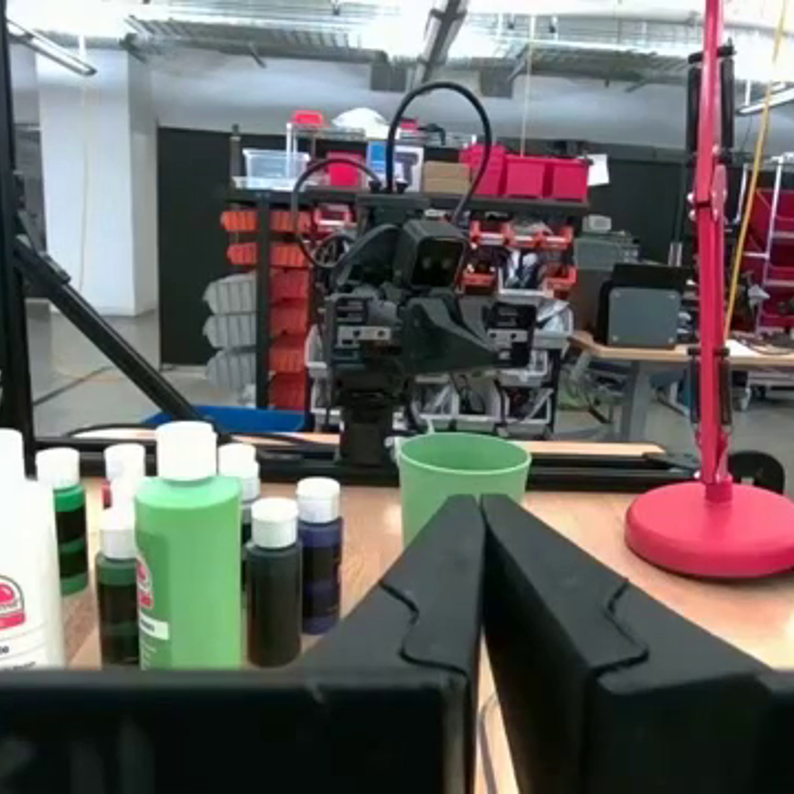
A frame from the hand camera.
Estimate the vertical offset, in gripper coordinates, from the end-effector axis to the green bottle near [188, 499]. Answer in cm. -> 10.0 cm down
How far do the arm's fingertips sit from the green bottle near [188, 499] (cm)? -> 24.3 cm
